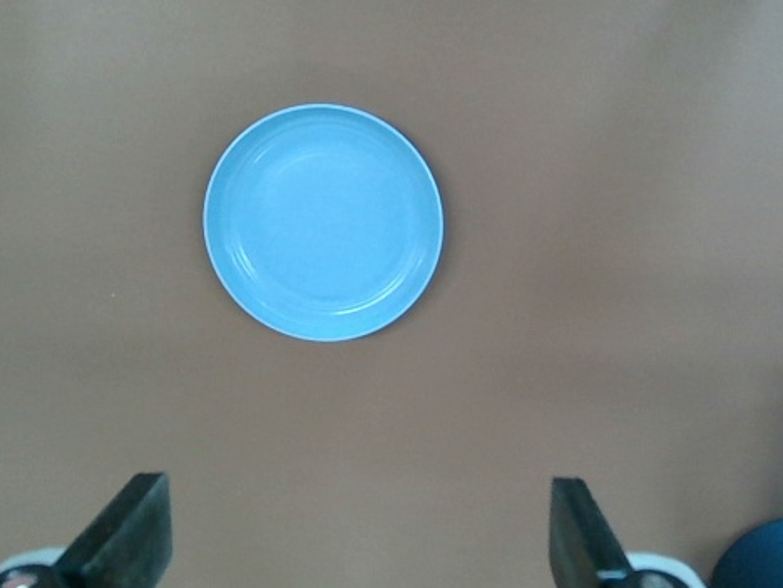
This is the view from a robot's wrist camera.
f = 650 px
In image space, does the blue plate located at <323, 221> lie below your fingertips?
No.
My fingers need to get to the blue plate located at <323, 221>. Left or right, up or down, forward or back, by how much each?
5.9cm left, 4.4cm up and 40.1cm forward, relative to the hand.
